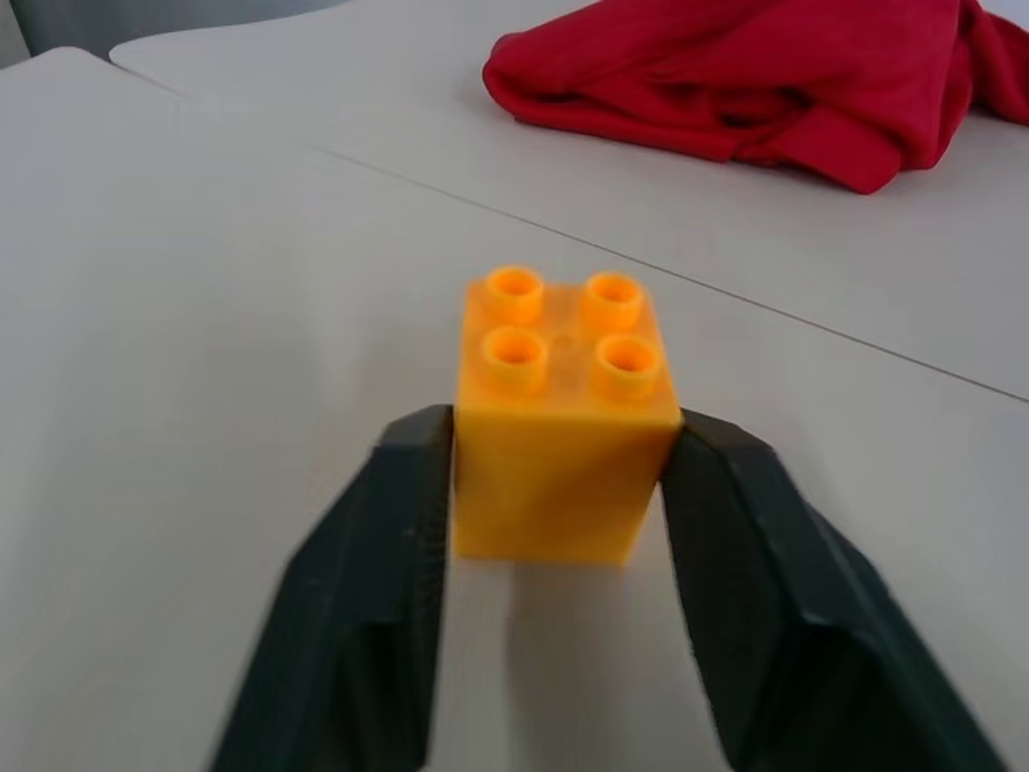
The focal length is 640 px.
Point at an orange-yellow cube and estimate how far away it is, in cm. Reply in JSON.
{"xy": [566, 417], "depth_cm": 8.7}
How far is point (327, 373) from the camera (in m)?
0.14
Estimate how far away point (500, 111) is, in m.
0.26
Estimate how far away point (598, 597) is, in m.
0.10
